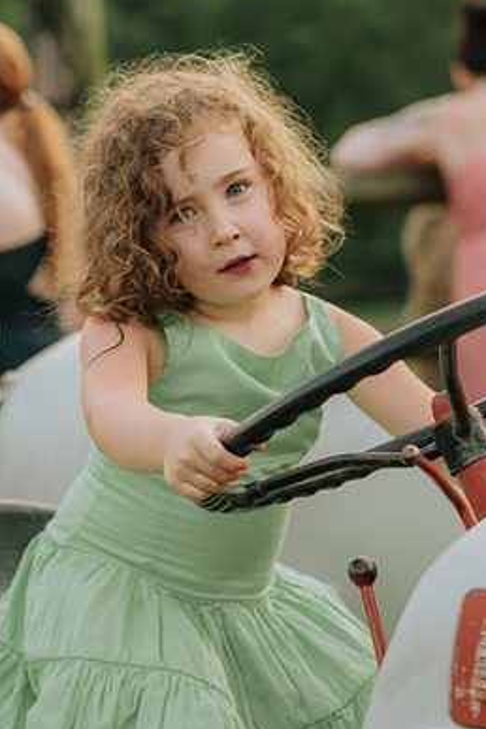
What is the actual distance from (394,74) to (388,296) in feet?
44.0

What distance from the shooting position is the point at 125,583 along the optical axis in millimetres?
2044

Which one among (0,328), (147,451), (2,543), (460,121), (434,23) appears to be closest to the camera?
(147,451)

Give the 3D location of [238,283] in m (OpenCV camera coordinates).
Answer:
(-0.01, -0.09, 2.04)

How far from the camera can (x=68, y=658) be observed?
2.00 meters

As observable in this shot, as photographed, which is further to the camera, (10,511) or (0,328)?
(0,328)

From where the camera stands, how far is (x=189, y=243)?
202 centimetres

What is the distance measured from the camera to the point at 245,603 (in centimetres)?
212

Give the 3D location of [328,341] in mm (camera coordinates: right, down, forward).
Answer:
(98, -26, 2159)

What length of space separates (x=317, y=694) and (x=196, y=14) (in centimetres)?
3426

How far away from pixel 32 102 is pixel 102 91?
8.14ft

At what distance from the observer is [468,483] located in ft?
5.75

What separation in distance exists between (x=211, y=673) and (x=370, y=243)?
26.0 m

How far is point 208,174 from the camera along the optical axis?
202 cm

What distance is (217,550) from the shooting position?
2.06 metres

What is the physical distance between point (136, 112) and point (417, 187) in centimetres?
377

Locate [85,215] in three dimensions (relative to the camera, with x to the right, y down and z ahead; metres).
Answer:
(-0.17, -0.16, 2.08)

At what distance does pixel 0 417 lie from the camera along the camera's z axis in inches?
122

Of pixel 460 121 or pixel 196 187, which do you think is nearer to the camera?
pixel 196 187

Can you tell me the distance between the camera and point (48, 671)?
2000 millimetres

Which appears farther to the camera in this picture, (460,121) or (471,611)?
(460,121)

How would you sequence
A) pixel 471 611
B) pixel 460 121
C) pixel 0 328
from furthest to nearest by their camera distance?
pixel 460 121 → pixel 0 328 → pixel 471 611

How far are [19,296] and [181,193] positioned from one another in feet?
8.22
